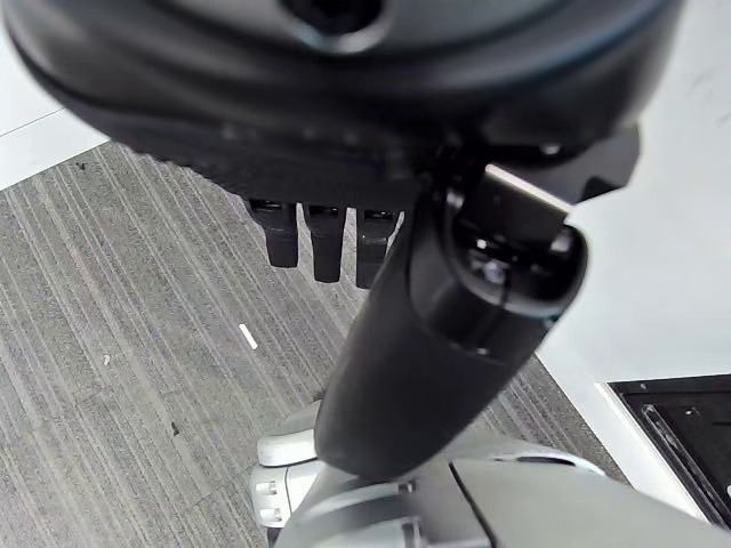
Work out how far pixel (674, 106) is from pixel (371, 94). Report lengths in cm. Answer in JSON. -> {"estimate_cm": 36.0}
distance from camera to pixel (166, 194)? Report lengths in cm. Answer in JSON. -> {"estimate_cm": 64.8}
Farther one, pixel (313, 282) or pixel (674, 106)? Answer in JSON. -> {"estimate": "pixel (313, 282)"}
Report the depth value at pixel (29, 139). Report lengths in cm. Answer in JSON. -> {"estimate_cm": 60.9}
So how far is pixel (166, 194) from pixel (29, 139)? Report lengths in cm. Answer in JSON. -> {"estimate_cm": 24.9}
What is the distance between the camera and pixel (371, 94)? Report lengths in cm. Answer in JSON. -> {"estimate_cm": 4.5}
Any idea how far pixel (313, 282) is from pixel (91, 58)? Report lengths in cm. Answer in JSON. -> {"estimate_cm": 61.2}
